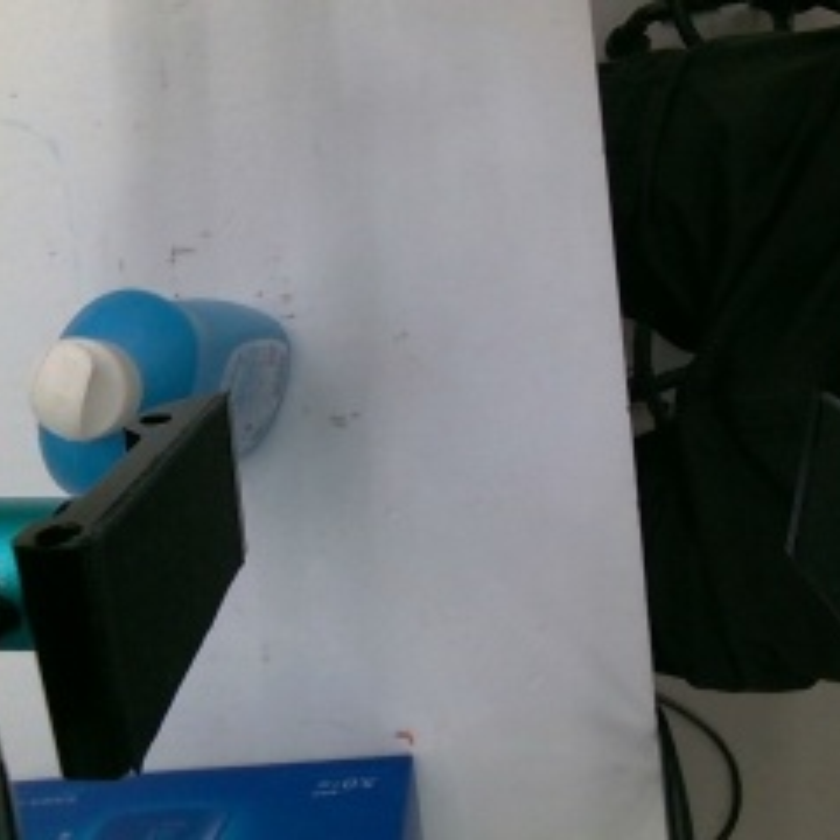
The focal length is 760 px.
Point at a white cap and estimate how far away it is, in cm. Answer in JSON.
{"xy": [89, 383], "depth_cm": 23.2}
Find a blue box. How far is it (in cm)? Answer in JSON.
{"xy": [323, 799], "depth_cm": 40.2}
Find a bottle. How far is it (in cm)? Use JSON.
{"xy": [148, 351], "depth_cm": 25.9}
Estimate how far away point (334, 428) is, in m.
0.431
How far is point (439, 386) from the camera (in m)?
0.428
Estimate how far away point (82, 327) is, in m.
0.260
